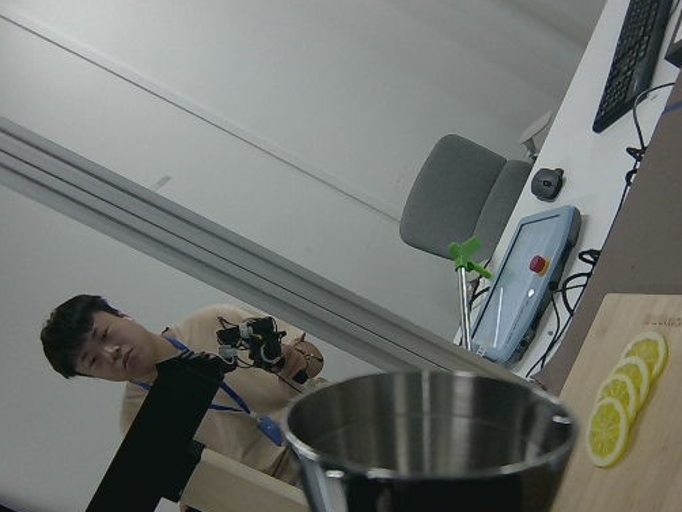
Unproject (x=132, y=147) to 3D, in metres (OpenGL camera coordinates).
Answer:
(-0.830, 0.432, -2.579)

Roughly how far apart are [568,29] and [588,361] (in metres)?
2.211

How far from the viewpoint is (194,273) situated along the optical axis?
65.8 cm

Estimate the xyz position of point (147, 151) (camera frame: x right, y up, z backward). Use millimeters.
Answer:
(-773, 417, -2585)

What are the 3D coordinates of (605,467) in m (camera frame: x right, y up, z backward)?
(0.223, -0.179, -0.517)

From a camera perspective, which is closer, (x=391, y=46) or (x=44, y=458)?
(x=44, y=458)

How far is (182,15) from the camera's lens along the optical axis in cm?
266.9

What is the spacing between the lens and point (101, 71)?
102.19 inches

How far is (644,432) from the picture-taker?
19.45 inches

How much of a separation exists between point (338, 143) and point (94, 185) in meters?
2.115

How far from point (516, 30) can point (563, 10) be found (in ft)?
0.657

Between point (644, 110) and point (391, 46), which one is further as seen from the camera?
point (391, 46)

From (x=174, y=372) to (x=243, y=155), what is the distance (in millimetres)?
1532

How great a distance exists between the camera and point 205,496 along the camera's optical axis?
125.1 cm

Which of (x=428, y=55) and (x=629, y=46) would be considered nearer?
(x=629, y=46)

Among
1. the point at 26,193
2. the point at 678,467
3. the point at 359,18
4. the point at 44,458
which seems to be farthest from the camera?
the point at 359,18

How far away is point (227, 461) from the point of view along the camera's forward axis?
130.9 cm

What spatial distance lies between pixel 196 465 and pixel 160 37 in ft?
6.427

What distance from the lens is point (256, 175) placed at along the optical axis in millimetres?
2638

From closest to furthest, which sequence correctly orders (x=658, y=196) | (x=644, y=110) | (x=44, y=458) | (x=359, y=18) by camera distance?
(x=658, y=196), (x=644, y=110), (x=44, y=458), (x=359, y=18)

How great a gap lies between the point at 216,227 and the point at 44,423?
84.26 inches

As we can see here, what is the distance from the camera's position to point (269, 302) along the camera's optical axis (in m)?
0.664

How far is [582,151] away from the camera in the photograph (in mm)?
1240
